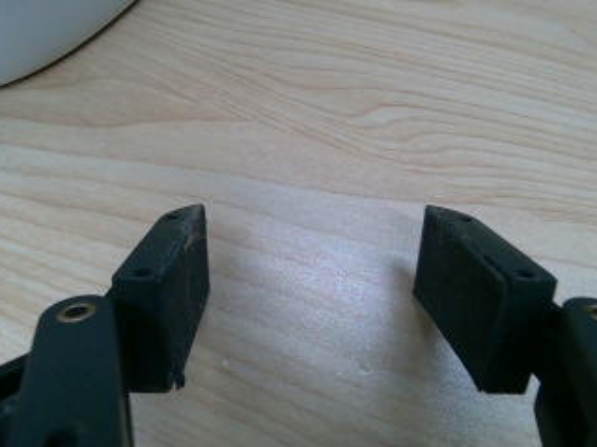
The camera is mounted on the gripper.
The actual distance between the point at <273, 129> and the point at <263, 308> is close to 6.1 centimeters.
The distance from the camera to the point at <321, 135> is 13.4 centimeters.
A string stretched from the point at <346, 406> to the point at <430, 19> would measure 15.0 centimeters.
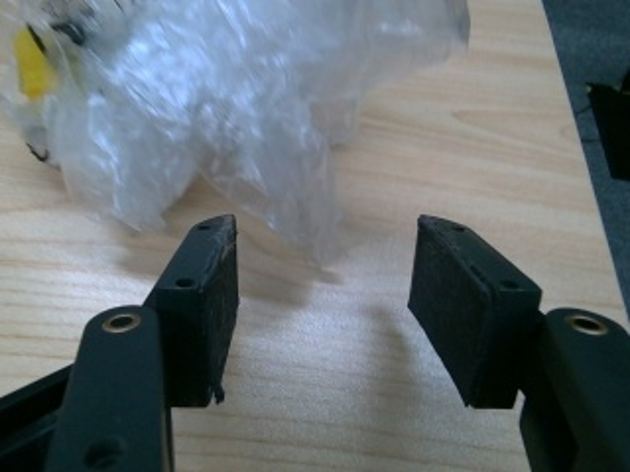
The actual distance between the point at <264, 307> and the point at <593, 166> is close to 115.7 centimeters.
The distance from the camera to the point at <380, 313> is 12.0 centimeters.
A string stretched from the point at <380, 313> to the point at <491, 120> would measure 9.1 centimeters.
